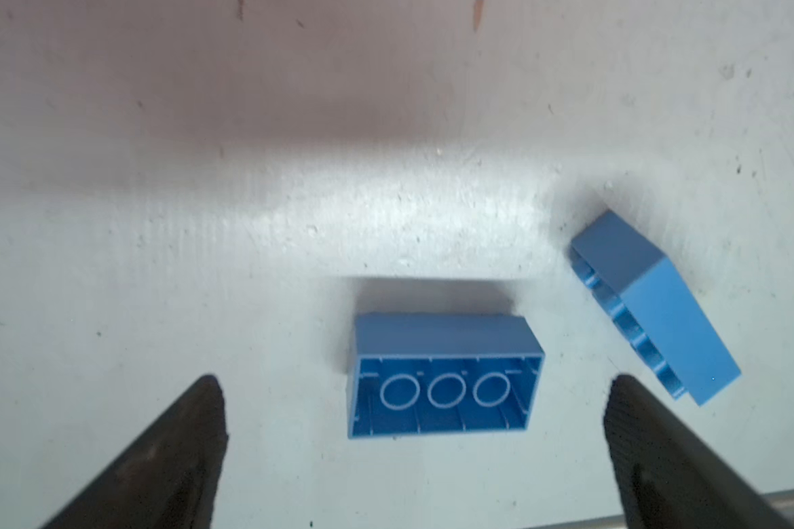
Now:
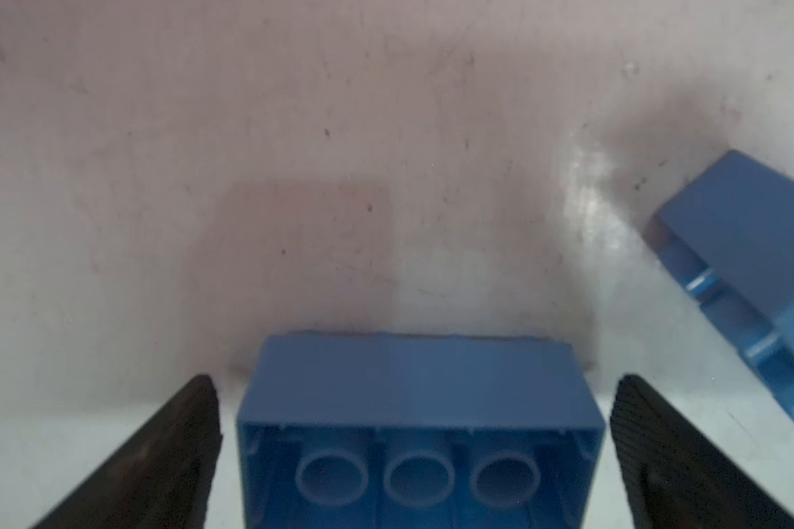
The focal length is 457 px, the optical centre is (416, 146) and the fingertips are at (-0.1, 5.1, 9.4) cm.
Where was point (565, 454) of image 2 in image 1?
[521, 376]
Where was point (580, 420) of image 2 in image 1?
[532, 352]
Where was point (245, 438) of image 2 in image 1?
[360, 367]
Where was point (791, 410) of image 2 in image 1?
[631, 342]
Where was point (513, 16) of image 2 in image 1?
[502, 141]
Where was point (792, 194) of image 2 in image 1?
[629, 232]
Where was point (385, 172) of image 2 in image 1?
[428, 220]
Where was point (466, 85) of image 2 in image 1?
[476, 175]
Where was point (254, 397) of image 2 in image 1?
[361, 345]
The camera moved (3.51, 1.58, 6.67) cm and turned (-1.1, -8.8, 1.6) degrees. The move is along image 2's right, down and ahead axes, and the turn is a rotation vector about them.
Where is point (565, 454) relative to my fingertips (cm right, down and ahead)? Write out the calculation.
Same point in image 1: (521, 376)
Lens distortion: small
With the camera's turn undone = (521, 376) rotated by (1.1, 8.8, -1.6) degrees = (603, 372)
Parallax in y = 372 - 454 = -82 px
Pixels from centre = 372 - 146 = 226 px
Depth = (focal length * move down - pixels from centre * move ahead) / parallax = (457 * 1.58 - 226 * 6.67) / (-82) = (722.06 - 1507.42) / (-82) = -785.36 / (-82) = 9.6 cm
Right of the camera: about 3.2 cm
Down from the camera: about 6.1 cm
Offset = (right, down, depth) - fingertips = (3.2, 6.1, 9.6) - (-0.1, 5.1, 9.4) = (3.3, 1.0, 0.2) cm
Between the fingers? maybe
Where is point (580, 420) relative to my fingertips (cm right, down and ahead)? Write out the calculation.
Same point in image 1: (532, 352)
Lens distortion: small, but non-square pixels can throw off triangulation
Estimated depth: about 8.1 cm
Right of the camera: about 2.9 cm
Down from the camera: about 4.5 cm
Offset = (right, down, depth) - fingertips = (2.9, 4.5, 8.1) - (-0.1, 5.1, 9.4) = (3.0, -0.6, -1.3) cm
Between the fingers? maybe
